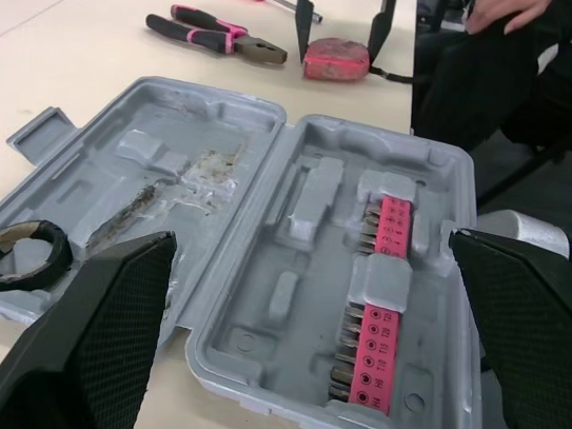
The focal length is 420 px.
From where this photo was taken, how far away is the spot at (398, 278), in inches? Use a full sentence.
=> The camera sees the spot at (398, 278) at a depth of 7.8 inches.
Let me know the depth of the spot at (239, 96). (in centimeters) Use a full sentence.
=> From the lens, the spot at (239, 96) is about 30.0 centimeters away.
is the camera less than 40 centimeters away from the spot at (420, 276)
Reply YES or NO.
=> YES
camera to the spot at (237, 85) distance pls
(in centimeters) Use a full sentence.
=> The spot at (237, 85) has a depth from the camera of 35.6 centimeters.
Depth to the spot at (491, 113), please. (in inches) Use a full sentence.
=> The spot at (491, 113) has a depth from the camera of 31.7 inches.
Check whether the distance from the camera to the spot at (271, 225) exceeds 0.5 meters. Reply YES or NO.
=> NO
